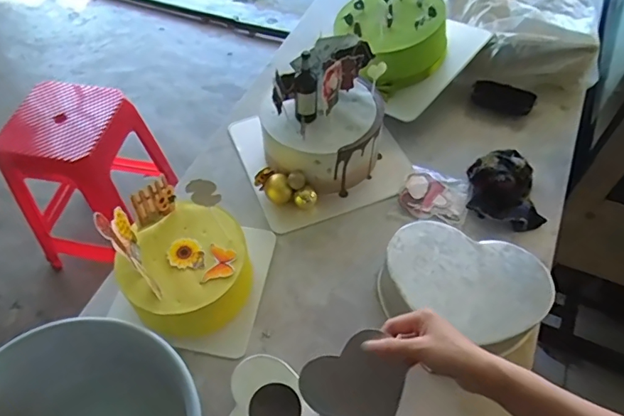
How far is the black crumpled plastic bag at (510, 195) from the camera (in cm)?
76.6
